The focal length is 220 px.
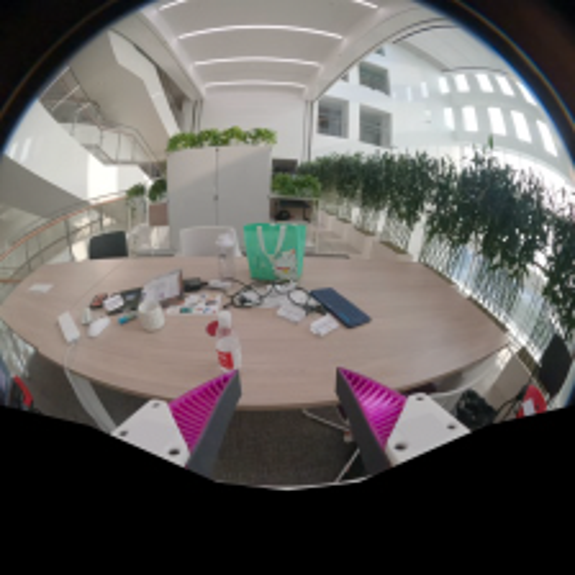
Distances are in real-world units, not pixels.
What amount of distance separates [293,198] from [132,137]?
4570 mm

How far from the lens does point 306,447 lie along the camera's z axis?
1.129 m

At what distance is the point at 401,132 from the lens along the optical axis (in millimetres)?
4259

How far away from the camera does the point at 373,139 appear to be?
5269 mm

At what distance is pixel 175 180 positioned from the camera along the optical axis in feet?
8.507

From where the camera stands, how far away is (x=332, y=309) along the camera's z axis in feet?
2.694

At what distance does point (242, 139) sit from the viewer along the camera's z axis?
8.522ft

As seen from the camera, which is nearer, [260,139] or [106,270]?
[106,270]

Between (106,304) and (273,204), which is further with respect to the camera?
(273,204)

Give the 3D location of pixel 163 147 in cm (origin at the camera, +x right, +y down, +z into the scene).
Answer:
(-369.2, -406.5, 481.1)

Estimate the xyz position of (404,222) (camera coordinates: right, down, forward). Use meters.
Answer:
(1.675, -0.932, 2.857)

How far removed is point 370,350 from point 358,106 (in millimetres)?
7123

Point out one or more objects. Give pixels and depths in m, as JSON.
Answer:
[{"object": "green bag", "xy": [275, 250], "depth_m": 0.954}, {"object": "long oval wooden table", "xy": [386, 329], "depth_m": 0.742}, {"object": "small red-capped bottle", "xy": [227, 337], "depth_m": 0.492}]

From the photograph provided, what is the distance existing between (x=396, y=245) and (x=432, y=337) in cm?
285.8

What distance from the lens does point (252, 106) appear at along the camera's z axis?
5.119 metres

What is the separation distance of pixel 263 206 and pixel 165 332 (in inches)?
105.44

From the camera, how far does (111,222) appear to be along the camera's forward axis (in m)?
3.468
